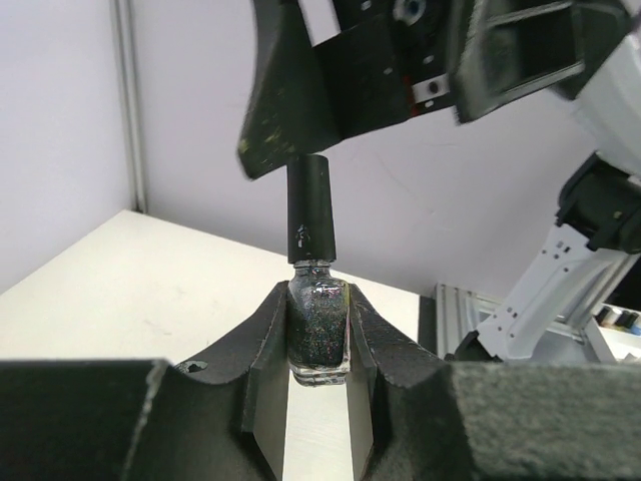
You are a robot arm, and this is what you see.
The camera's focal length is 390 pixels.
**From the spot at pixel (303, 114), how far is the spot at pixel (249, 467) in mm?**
Roughly 145 mm

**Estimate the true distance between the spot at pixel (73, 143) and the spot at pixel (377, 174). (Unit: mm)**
Roughly 569 mm

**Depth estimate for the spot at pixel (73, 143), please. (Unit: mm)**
Roughly 710 mm

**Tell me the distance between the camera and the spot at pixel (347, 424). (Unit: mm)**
Roughly 568 mm

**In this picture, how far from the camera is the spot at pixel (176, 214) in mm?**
Roughly 952 mm

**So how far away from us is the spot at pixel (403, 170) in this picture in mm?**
Roughly 764 mm

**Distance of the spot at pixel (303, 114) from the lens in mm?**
Roughly 177 mm

